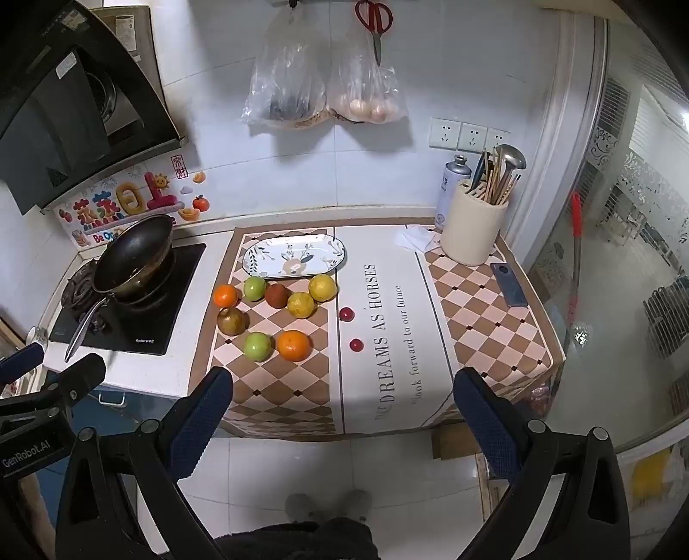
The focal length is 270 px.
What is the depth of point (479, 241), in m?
0.615
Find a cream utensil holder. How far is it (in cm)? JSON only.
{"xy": [472, 226], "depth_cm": 59.3}
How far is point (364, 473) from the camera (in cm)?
97.0
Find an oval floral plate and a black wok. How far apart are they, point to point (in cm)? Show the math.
Oval floral plate: at (297, 255), depth: about 71.2 cm
Black wok: at (137, 253), depth: about 65.5 cm
Offset in the image plane: about 53.1 cm
Depth offset = 71.2 - 65.5 = 5.7 cm
Distance = sqrt(offset in the image plane^2 + depth offset^2) = sqrt(53.1^2 + 5.7^2) = 53.4 cm
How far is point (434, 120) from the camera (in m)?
0.572
